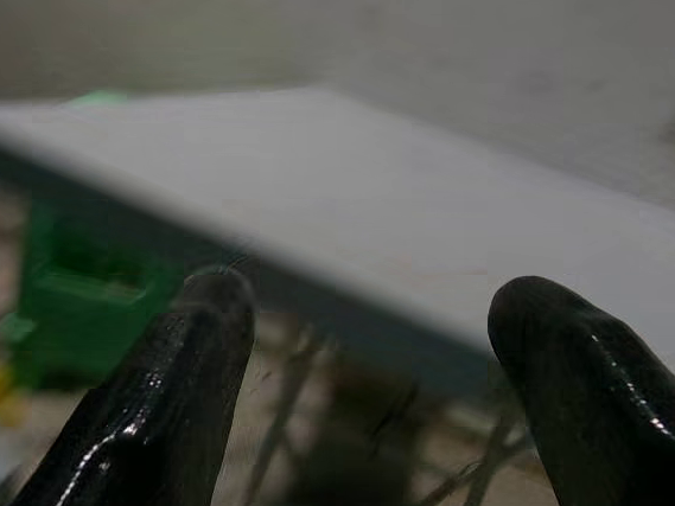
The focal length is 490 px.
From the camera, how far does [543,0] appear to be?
2.878ft

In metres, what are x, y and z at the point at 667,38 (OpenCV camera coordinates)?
(0.593, -0.386, 0.860)

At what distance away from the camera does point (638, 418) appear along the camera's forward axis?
6.1 centimetres

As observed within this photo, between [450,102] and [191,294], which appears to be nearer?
[191,294]

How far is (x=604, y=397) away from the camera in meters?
0.07

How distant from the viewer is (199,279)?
93 millimetres

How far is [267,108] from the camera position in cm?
69.5

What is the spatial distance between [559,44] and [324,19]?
0.45 metres

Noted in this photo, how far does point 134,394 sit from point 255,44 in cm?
104.8

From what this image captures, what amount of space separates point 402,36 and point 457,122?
0.651 ft

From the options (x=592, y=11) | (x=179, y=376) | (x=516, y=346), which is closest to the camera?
(x=179, y=376)

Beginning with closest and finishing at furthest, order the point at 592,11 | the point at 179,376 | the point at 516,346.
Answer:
the point at 179,376, the point at 516,346, the point at 592,11

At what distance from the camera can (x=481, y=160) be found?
0.88 meters

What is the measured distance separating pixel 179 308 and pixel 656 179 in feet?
3.50

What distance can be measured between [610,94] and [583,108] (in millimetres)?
52

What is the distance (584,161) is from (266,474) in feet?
3.07

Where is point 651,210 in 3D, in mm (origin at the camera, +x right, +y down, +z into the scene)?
(616, -84, 934)

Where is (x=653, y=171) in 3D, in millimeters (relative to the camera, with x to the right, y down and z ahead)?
(605, -157, 915)

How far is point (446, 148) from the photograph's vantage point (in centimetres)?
88.2

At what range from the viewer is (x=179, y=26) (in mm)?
1021

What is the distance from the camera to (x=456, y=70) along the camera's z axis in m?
0.93

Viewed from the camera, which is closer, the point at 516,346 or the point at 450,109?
the point at 516,346
